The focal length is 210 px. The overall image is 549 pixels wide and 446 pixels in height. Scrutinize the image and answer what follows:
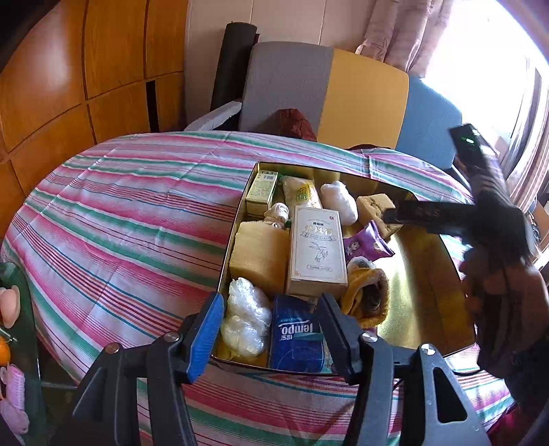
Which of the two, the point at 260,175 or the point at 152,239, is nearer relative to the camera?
the point at 152,239

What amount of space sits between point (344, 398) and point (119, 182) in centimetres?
49.6

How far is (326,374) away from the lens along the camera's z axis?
12.8cm

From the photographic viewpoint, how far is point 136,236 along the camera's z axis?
256 mm

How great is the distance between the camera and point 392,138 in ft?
2.58

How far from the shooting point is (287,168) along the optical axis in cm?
31.2

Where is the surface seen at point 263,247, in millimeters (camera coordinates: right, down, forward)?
(-6, 8, 212)

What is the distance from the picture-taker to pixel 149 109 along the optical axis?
83.4cm

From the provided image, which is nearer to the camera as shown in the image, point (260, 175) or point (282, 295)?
point (282, 295)

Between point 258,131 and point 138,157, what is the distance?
0.66 m

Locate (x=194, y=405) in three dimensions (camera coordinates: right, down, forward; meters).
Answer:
(-0.065, 0.144, 0.132)

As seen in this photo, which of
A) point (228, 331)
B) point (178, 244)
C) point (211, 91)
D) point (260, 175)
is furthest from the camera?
point (211, 91)

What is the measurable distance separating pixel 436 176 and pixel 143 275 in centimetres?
66.4

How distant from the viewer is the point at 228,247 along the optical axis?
0.618 feet

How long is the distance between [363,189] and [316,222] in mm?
163

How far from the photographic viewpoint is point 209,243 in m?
0.26

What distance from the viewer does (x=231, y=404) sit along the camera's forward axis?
0.453ft
